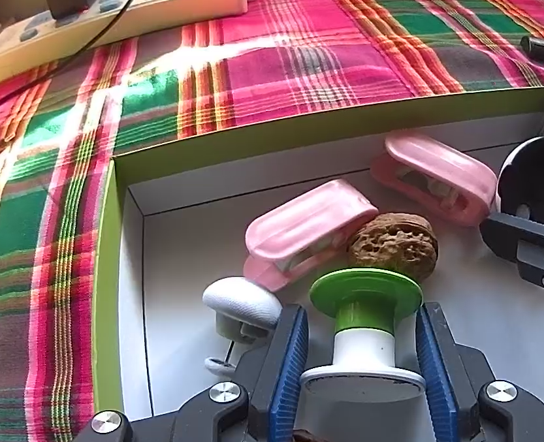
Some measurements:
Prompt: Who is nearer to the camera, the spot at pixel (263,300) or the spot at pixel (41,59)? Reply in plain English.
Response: It looks like the spot at pixel (263,300) is nearer.

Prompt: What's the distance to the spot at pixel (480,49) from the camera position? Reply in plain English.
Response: It's roughly 23.1 centimeters from the lens.

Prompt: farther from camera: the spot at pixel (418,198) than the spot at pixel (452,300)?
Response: yes

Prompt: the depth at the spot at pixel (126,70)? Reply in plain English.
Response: Close to 25.2 centimeters.

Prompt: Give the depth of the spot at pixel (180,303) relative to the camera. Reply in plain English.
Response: Estimated at 14.1 centimeters.

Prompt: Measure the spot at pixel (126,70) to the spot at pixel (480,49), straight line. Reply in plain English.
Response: Looks like 24.5 centimeters.

